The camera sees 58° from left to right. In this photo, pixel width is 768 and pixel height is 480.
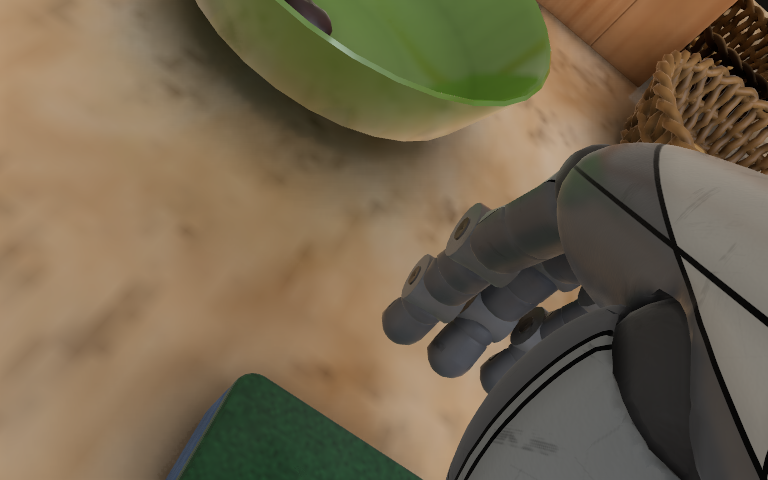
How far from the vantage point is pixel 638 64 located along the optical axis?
2.036 feet

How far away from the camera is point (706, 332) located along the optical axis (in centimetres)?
7.5

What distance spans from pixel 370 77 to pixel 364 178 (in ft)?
0.264

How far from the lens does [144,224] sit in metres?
0.276

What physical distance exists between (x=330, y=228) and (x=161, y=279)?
0.090 meters

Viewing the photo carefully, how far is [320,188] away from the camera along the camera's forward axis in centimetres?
34.1

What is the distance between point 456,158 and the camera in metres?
0.418

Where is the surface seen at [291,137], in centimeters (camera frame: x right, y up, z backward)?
(-4.7, 5.2, -35.0)

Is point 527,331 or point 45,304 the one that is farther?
point 45,304

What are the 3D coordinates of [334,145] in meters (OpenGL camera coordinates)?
(-0.026, 0.050, -0.364)

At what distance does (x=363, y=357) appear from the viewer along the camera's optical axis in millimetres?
298

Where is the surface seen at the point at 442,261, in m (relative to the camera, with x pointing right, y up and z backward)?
(0.016, -0.006, -0.191)

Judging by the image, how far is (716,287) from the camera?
0.077m

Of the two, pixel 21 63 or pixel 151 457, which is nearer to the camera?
pixel 151 457

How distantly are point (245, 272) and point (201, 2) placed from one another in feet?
0.425

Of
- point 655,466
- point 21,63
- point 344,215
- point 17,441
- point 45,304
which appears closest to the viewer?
point 655,466

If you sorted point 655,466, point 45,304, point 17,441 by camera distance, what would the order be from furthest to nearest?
point 45,304, point 17,441, point 655,466

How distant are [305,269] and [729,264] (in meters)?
0.241

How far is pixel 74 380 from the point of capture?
0.229m

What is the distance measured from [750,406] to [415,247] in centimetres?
29.0

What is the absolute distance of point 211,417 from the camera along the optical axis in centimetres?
22.3

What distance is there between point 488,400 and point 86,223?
211 mm

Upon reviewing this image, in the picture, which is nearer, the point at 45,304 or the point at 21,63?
the point at 45,304
